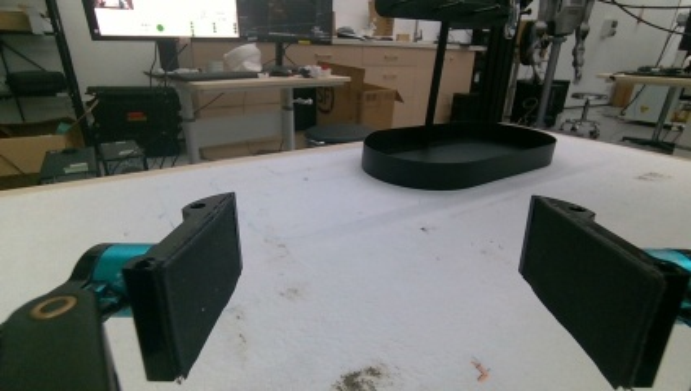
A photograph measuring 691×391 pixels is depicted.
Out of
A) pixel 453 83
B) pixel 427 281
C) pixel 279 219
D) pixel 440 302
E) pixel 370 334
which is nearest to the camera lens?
pixel 370 334

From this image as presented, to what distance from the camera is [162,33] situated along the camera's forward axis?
4.791 feet

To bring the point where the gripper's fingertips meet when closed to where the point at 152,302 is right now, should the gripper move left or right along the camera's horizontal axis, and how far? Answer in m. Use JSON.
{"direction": "left", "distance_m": 0.043}

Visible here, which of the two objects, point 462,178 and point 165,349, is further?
point 462,178

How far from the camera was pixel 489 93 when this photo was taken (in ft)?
6.34

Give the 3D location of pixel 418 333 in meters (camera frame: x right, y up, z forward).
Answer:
(0.038, -0.073, 0.186)

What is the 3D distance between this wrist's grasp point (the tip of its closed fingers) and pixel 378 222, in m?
0.20

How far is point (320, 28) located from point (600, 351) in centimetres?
191.4

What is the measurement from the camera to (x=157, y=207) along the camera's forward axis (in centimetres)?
32.6

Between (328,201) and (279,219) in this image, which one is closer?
(279,219)

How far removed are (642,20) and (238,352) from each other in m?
3.95

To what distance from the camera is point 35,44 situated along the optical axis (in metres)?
2.16

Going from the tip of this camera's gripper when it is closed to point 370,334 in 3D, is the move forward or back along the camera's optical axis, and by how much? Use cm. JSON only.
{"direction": "forward", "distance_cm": 7.1}

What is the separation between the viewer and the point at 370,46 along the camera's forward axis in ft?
8.16

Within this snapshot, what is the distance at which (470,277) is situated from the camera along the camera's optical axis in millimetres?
238

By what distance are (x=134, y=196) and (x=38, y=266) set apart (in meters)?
0.12

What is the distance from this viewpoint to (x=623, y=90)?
2987mm

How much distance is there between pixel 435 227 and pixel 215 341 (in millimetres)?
203

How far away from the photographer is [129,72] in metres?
2.30

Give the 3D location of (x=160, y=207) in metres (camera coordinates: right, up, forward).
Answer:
(-0.171, -0.011, 0.326)

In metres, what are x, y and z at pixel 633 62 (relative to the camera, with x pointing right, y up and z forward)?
(2.436, 1.129, 2.974)

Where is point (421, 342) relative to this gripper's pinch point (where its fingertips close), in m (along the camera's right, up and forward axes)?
(0.029, -0.068, 0.066)

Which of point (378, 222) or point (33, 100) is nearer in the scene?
point (378, 222)

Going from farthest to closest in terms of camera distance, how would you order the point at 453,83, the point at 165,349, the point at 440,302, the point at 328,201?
the point at 453,83 > the point at 328,201 > the point at 440,302 > the point at 165,349

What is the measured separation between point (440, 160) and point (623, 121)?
3425mm

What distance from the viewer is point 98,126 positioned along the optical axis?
1.85m

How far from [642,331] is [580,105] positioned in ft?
12.59
